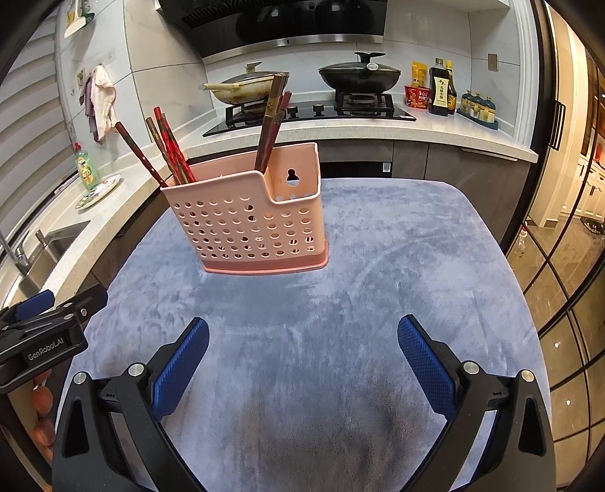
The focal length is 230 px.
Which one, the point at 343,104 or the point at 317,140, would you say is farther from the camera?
the point at 343,104

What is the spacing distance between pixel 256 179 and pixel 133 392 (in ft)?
0.657

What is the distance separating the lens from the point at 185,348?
0.081m

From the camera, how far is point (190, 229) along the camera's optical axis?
27.2 centimetres

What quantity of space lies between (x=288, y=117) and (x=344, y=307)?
73.1cm

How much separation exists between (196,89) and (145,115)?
423 mm

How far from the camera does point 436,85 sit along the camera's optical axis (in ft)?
2.138

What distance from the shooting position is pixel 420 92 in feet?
2.512

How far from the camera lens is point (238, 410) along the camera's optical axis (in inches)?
7.25

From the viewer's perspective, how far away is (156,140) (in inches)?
9.13

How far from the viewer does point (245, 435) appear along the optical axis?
16.5 cm

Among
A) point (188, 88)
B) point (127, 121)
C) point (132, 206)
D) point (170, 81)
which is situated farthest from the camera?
point (188, 88)

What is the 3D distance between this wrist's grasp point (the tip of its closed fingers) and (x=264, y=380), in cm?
12.4

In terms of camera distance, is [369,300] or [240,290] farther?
[240,290]

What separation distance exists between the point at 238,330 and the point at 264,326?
3.2 centimetres

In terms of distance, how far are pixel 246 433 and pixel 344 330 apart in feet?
0.477

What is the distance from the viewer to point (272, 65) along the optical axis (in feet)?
2.898

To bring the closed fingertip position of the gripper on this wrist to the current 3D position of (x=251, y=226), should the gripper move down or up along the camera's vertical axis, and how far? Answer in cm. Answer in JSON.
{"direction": "up", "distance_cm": 6.8}

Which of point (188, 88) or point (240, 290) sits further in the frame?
point (188, 88)

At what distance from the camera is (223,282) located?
1.009ft

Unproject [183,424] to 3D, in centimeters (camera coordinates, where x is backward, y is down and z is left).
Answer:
(-17.1, 17.6, 12.5)

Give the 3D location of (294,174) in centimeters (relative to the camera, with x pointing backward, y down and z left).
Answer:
(-27.8, -9.8, 1.1)

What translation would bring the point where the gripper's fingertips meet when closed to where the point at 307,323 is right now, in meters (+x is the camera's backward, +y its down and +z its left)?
(-0.118, 0.038, -0.003)

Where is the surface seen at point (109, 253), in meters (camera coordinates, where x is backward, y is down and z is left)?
(-0.397, -0.001, 0.440)

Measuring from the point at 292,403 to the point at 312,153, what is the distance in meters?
0.259

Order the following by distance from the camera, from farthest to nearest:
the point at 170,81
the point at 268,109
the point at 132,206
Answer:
the point at 170,81 > the point at 132,206 > the point at 268,109

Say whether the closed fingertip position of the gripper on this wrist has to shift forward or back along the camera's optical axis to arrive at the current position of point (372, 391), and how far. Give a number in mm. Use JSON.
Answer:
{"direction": "forward", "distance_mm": 54}
